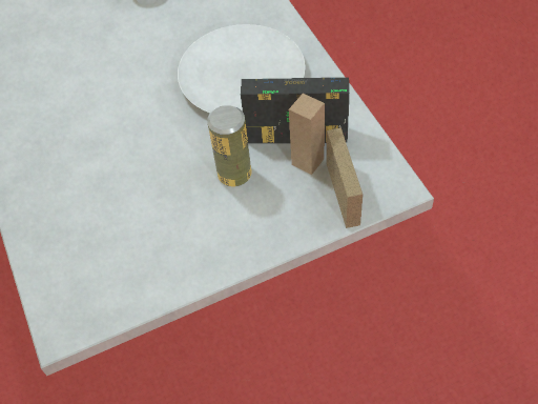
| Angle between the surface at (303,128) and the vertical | 0 deg |
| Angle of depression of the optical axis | 55 deg |
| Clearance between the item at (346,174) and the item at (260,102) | 1.4 in |
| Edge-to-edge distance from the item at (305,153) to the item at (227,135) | 2.5 in |
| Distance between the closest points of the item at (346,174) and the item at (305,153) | 0.3 in |
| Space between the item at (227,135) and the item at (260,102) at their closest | 1.4 in |
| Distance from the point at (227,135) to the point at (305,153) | 5.4 in |
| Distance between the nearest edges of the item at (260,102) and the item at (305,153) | 0.5 in |
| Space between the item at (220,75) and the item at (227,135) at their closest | 2.8 in |
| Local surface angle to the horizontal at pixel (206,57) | 22 deg |
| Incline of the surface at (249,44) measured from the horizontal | 21 deg |
